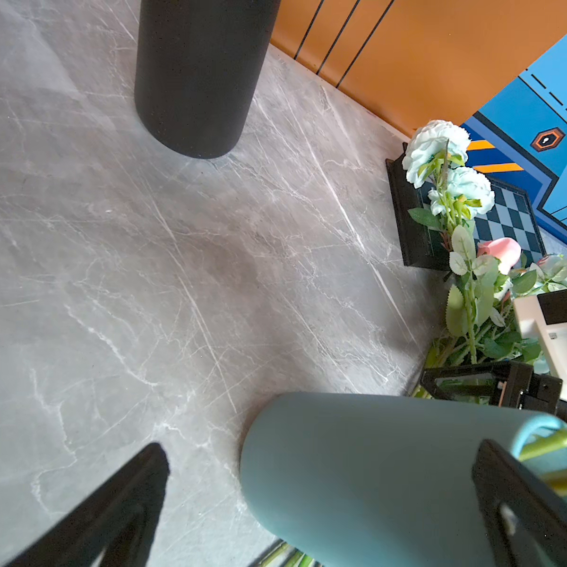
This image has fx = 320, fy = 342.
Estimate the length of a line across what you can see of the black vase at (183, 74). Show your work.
Real size ≈ 9.8 cm
Opposite edges: (136, 71), (257, 80)
Size in the image = √((257 − 136)² + (80 − 71)²) = 121 px
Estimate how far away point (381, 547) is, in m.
0.129
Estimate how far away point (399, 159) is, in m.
0.452
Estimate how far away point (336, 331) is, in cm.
33.8
